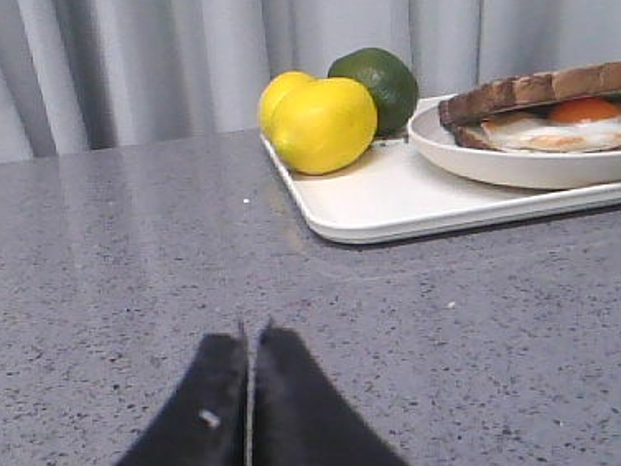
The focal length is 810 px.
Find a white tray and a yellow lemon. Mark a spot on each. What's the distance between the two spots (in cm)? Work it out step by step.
White tray: at (387, 198), depth: about 49.5 cm
Yellow lemon: at (322, 125), depth: about 52.7 cm
Difference across the image: about 6.0 cm
Depth difference = 52.7 - 49.5 = 3.2 cm
Straight-line distance = sqrt(difference across the image^2 + depth difference^2) = sqrt(6.0^2 + 3.2^2) = 6.8 cm
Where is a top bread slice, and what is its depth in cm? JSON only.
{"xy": [513, 93], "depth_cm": 47.8}
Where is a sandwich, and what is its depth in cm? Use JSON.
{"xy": [603, 107], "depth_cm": 49.7}
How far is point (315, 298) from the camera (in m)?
0.378
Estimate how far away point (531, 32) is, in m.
0.762
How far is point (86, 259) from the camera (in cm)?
46.7
